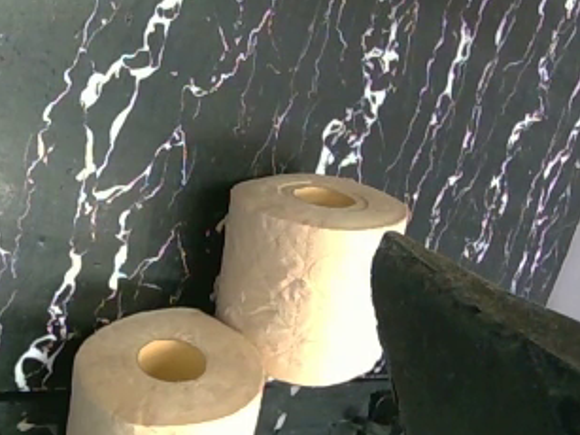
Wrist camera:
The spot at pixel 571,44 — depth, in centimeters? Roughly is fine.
about 80 centimeters

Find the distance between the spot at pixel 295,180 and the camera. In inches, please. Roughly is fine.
about 20 inches

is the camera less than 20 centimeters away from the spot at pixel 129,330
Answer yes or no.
no

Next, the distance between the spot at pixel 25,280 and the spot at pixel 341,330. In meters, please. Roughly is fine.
about 0.19 meters

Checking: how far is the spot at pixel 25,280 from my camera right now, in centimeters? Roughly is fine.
about 41 centimeters

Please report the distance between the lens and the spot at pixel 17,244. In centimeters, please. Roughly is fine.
about 40 centimeters

